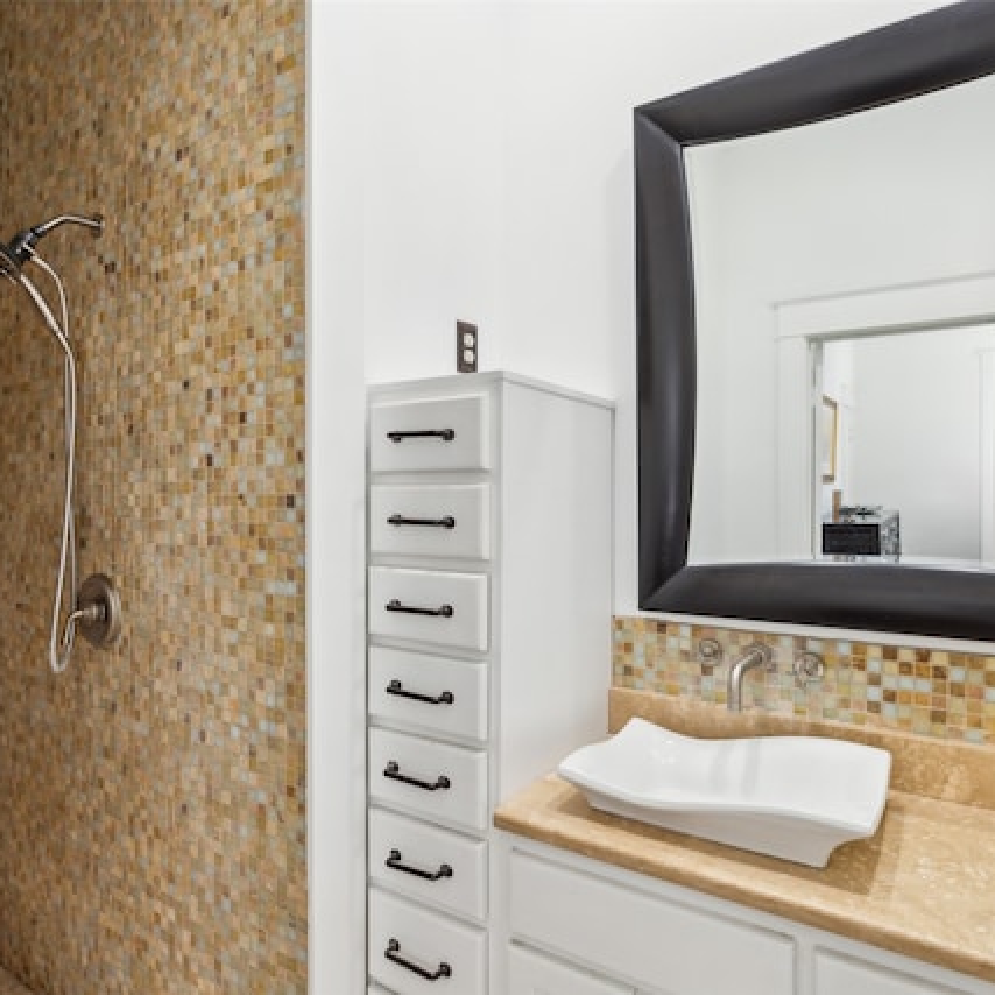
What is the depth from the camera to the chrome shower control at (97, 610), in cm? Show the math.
Opposite edges: (97, 573), (97, 648)
Physical size parallel to the image plane ≈ 17.2 cm
Size in the image = 648 − 573 = 75 px
Focal length ≈ 730 px
Depth = focal length × physical size ÷ size in the image = 730 × 17.2 ÷ 75 = 167.4 cm
